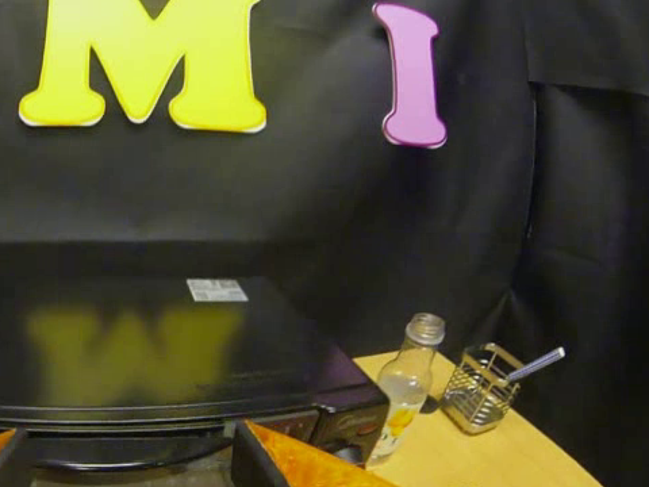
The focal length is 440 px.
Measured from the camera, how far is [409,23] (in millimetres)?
664

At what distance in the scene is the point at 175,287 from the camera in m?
0.343

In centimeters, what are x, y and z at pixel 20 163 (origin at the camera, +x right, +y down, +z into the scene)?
(-34.7, -11.5, 40.7)

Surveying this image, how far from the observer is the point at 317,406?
0.709ft

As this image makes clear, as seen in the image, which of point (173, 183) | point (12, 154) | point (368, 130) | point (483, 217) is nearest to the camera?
point (12, 154)

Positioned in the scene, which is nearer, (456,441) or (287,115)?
(456,441)

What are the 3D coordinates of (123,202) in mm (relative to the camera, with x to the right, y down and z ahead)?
(-245, -60, 488)

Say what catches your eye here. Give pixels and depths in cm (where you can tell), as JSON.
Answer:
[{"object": "spoon", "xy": [537, 365]}, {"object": "black electric oven", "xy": [103, 357], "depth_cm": 21.4}, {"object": "small bottle", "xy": [400, 391], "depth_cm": 38.1}, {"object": "door handle", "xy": [125, 456]}]

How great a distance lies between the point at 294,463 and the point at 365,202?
0.594 m

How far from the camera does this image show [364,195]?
68.4 centimetres

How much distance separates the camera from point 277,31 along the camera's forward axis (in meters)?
0.562

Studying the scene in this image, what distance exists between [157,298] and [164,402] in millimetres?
144

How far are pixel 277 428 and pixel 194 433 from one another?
0.045 m

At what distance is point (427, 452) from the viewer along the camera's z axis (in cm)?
44.0

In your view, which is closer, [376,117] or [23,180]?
[23,180]

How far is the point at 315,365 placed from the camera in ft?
0.839

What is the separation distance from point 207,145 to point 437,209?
0.441m

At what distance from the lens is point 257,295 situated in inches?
13.99
